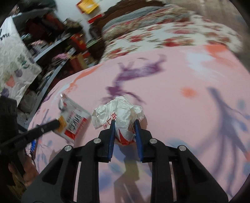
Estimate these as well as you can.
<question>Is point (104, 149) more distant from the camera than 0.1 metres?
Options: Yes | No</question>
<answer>No</answer>
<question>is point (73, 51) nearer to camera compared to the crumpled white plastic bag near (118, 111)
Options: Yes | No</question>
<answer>No</answer>
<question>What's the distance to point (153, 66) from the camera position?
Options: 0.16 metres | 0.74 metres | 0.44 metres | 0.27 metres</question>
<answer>0.27 metres</answer>
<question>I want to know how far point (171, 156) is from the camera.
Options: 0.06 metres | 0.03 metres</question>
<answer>0.06 metres</answer>
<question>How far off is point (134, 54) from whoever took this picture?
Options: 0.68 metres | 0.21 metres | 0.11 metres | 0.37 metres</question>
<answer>0.37 metres</answer>
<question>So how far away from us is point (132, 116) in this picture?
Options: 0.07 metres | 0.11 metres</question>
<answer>0.11 metres</answer>
